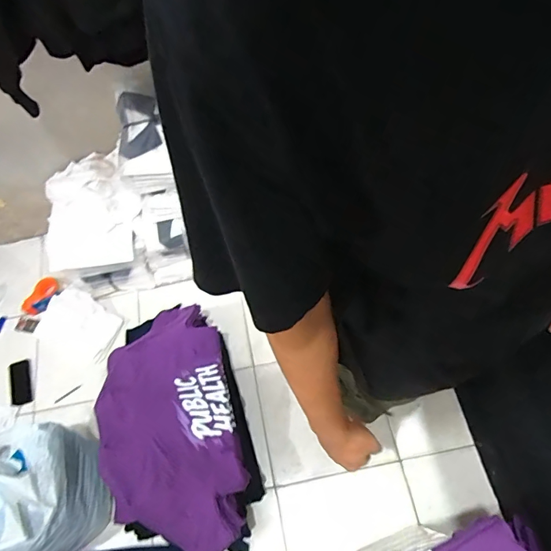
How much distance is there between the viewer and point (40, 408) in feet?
4.39

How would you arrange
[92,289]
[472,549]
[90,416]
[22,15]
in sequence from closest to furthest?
[472,549] < [22,15] < [90,416] < [92,289]

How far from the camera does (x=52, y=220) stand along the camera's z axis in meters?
1.39

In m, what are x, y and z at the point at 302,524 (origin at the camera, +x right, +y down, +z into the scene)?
(0.081, 0.742, 1.162)

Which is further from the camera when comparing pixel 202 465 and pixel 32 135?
pixel 32 135

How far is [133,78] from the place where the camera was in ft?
3.92

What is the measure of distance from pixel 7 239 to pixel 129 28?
1.12m

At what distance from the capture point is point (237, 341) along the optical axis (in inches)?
55.61

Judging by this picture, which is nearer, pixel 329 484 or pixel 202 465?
pixel 202 465

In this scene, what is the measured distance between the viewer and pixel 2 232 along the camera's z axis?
1592 millimetres

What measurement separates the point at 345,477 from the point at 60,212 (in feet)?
4.10

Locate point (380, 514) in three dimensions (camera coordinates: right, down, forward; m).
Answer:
(0.309, 0.710, 1.160)

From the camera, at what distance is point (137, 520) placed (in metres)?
1.01

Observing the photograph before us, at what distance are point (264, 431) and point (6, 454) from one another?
0.69 metres

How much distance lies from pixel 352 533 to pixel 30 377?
3.837 ft

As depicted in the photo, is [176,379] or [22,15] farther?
[176,379]

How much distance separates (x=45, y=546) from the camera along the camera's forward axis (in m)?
0.96

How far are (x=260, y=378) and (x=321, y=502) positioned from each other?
421 millimetres

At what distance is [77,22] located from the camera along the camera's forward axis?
80.7 cm

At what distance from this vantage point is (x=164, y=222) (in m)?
1.38

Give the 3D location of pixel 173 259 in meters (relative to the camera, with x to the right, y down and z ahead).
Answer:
(-0.350, -0.045, 1.438)

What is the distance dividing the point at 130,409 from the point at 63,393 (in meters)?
0.43

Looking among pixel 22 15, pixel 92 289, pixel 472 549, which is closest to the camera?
pixel 472 549
